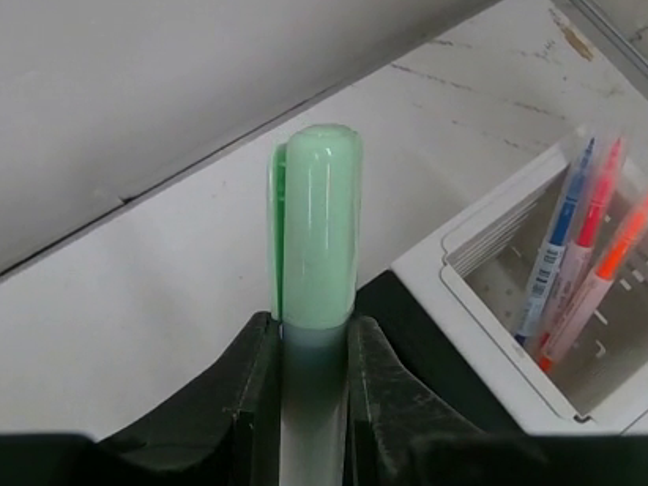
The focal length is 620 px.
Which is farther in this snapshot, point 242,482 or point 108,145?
point 108,145

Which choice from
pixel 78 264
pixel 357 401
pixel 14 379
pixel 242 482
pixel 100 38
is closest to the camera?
pixel 242 482

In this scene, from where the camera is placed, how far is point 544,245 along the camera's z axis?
25.9 centimetres

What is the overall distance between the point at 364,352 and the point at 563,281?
170mm

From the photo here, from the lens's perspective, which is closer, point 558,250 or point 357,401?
point 357,401

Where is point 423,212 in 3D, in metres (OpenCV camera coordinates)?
(0.061, -0.019, 0.379)

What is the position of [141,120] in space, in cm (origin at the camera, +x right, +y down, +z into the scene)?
(-11.2, -7.5, 38.4)

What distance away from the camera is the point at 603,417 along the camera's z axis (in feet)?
0.682

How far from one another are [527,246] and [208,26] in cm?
21.6

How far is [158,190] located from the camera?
1.277 feet

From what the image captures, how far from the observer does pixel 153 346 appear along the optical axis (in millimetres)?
349

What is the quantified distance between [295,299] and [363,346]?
21 mm

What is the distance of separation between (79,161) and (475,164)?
0.245 meters

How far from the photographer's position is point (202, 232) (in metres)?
0.375

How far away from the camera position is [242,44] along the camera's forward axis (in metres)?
0.383

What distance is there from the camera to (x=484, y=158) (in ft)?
1.292

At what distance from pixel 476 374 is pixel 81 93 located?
25.8 cm

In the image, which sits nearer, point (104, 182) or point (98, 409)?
point (98, 409)

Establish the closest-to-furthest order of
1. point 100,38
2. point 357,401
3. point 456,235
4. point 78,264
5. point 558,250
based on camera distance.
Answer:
point 357,401 → point 456,235 → point 558,250 → point 100,38 → point 78,264

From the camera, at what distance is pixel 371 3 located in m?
0.424

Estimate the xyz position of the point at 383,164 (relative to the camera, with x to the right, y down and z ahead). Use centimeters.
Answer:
(3.8, -4.9, 39.2)

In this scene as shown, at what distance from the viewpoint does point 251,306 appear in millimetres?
358

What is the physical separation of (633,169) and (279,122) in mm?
238
